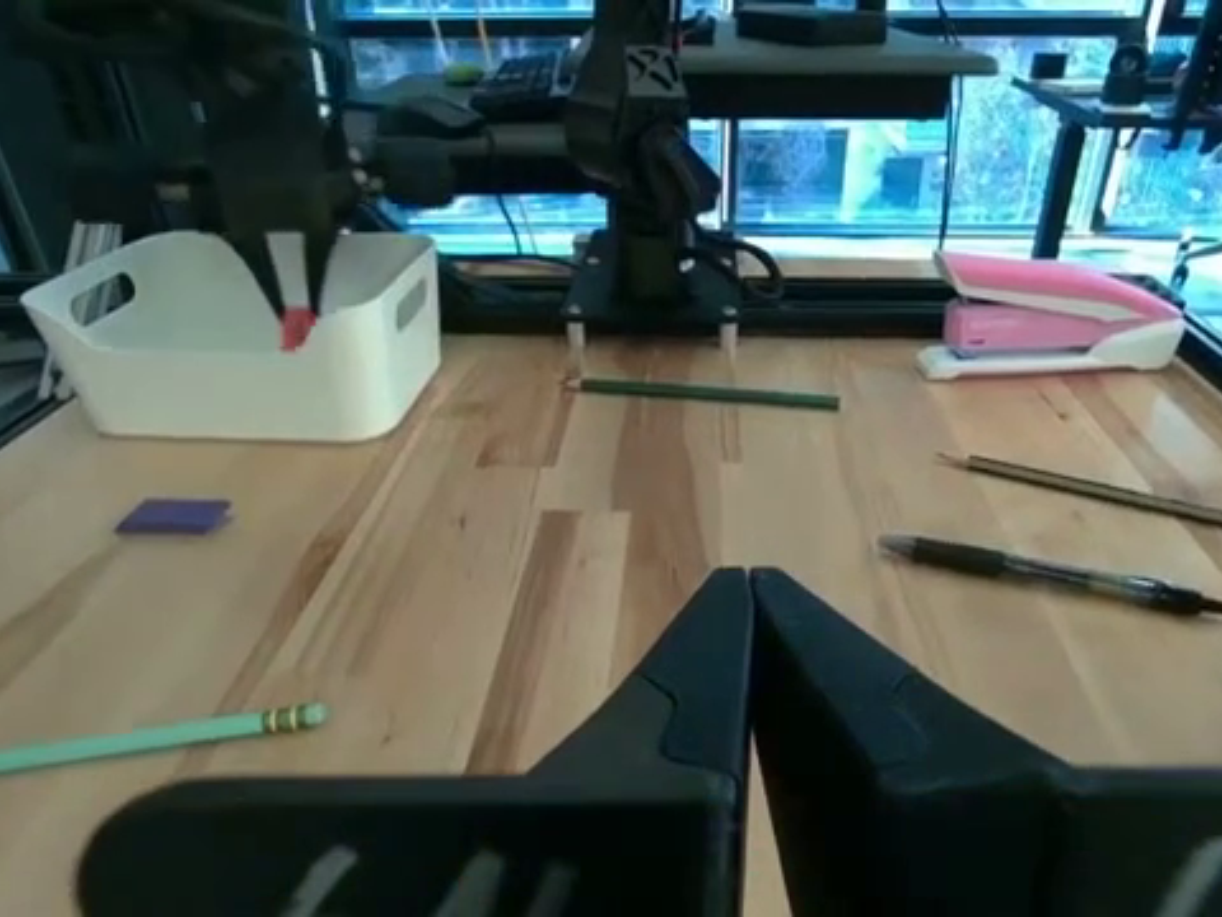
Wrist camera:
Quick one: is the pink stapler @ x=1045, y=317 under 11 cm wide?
yep
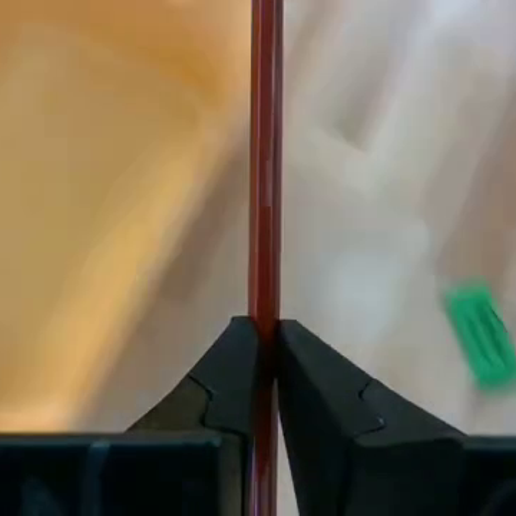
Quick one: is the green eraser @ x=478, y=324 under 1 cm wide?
nope
